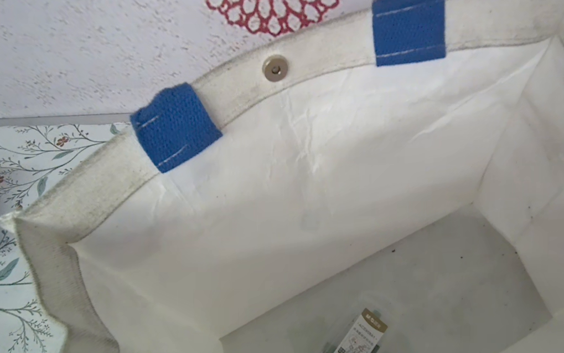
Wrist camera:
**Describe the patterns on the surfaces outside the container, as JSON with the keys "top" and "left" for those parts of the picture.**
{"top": "whitish with a red lacy design", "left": "pale with leafy sprigs"}

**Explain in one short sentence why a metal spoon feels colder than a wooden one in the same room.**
Metal conducts heat away from your hand faster than wood does.

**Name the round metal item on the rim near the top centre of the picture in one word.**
Snap

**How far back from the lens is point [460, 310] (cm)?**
32.0

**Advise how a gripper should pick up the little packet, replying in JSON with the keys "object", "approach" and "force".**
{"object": "small packet", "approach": "reach down through the open top without catching the rim, then pinch the packet by its edges", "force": "gentle"}

